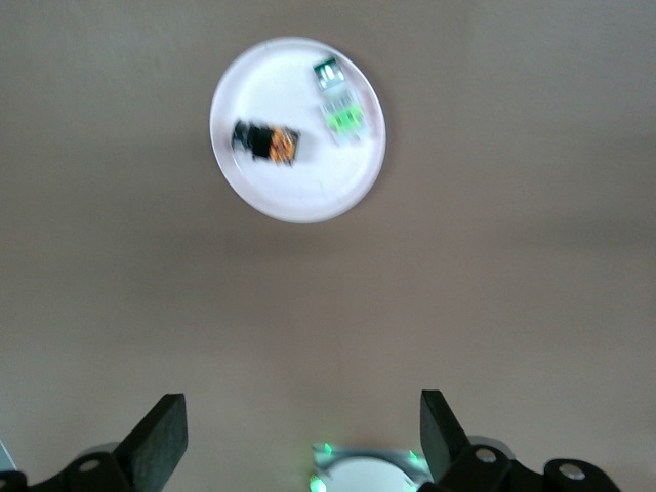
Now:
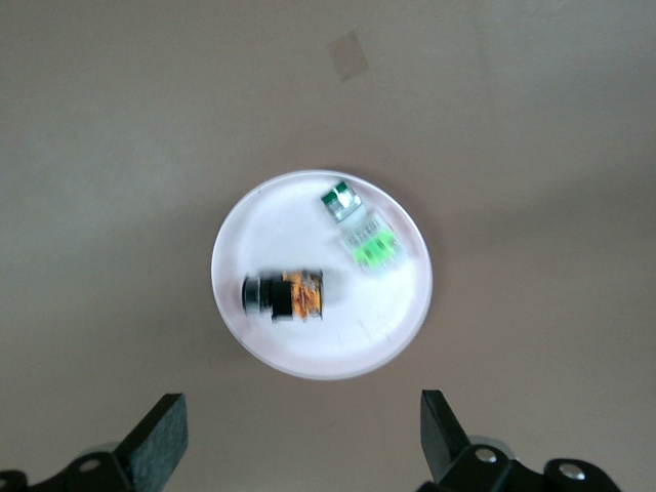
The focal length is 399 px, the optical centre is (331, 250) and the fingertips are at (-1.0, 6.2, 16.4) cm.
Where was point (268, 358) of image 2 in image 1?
[241, 191]
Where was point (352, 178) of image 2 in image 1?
[341, 57]
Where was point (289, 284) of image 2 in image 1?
[272, 132]
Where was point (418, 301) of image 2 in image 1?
[367, 175]
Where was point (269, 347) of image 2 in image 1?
[244, 183]
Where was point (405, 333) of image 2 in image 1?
[350, 198]
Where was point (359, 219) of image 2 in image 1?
[339, 92]
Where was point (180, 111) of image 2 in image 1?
out of view
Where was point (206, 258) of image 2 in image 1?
[209, 96]
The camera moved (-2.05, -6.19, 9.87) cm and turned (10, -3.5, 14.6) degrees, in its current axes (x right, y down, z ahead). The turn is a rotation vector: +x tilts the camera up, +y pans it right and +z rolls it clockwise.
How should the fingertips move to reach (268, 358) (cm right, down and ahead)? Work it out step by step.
Same point in image 1: (241, 191)
Lens distortion: small
With the camera's turn undone = (241, 191) rotated by (-10, 3.5, -14.6) degrees = (264, 282)
Shift in y = 282 - 358 = -76 px
Pixels from centre = 282 - 250 = 32 px
Depth = (focal length * move down - pixels from centre * move ahead) / shift = (399 * (-6.19) - 32 * 9.87) / (-76) = (-2469.81 - 315.84) / (-76) = -2785.65 / (-76) = 36.7 cm
Right of the camera = (x - centre x) * depth / focal length = (268 - 331) * 36.7 / 399 = -5.8 cm
Down from the camera = (y - centre y) * depth / focal length = (358 - 250) * 36.7 / 399 = 9.9 cm
From the fingertips = (right, down, depth) - fingertips = (-5.8, 9.9, 36.7) - (-1.0, 6.2, 16.4) = (-4.8, 3.7, 20.3) cm
Would the fingertips close on that exact spot? no
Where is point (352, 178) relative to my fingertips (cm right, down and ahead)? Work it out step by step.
Same point in image 1: (341, 57)
Lens distortion: too large to triangulate
Depth ~ 30.5 cm
Right of the camera = (x - centre x) * depth / focal length = (352 - 331) * 30.5 / 399 = 1.6 cm
Down from the camera = (y - centre y) * depth / focal length = (178 - 250) * 30.5 / 399 = -5.5 cm
From the fingertips = (right, down, depth) - fingertips = (1.6, -5.5, 30.5) - (-1.0, 6.2, 16.4) = (2.6, -11.7, 14.1) cm
Would the fingertips close on that exact spot? no
